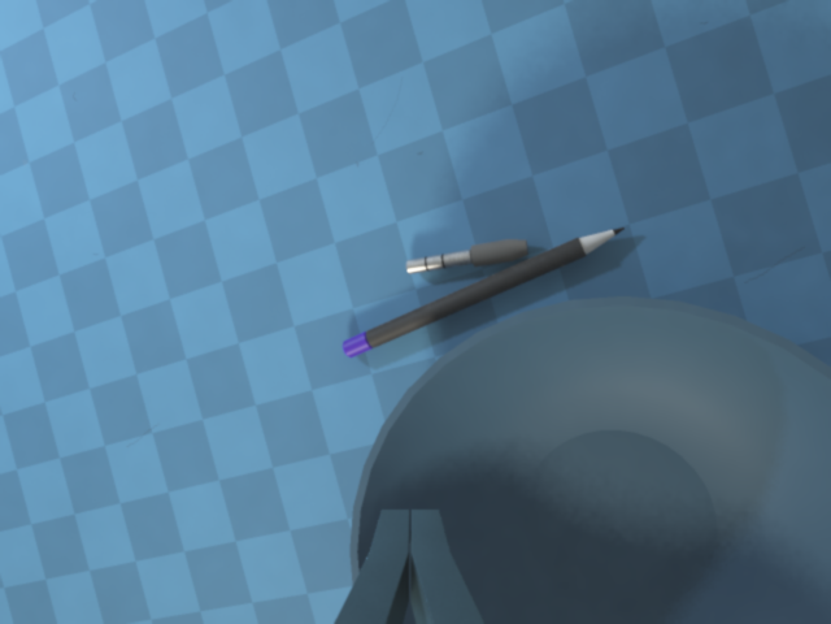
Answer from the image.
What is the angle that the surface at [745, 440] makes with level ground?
34 degrees
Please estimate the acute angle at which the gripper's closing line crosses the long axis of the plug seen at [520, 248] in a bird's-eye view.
9 degrees
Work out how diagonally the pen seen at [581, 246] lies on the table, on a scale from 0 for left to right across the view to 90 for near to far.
24 degrees
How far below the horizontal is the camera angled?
73 degrees
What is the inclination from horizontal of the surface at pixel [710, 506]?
3 degrees
